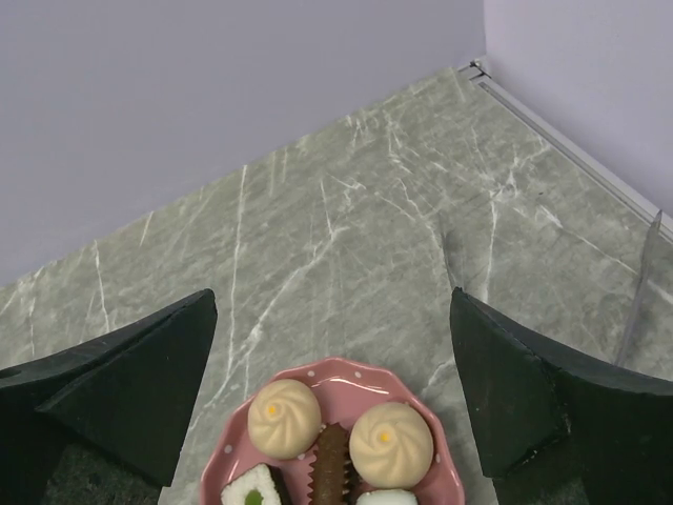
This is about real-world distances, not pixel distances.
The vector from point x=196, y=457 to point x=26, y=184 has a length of 412 millimeters.
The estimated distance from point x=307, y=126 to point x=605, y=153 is 370 millimeters.
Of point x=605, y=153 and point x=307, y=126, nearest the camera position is point x=605, y=153.
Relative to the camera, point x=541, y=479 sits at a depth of 79 millimeters.
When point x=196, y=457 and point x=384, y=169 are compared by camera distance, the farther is point x=384, y=169.
